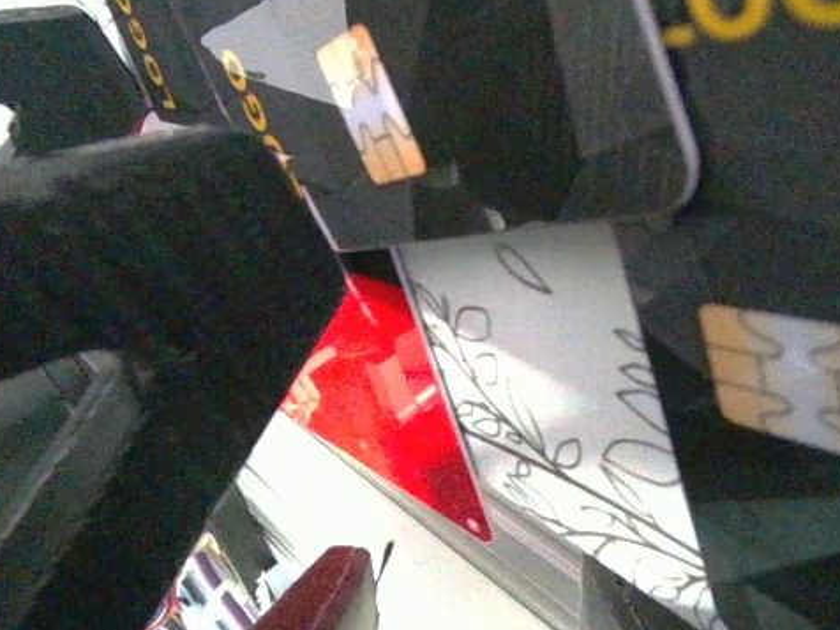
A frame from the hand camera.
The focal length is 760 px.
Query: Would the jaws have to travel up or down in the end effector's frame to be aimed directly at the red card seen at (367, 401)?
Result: up
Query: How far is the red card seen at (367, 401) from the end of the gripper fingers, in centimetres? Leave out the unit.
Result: 2.7
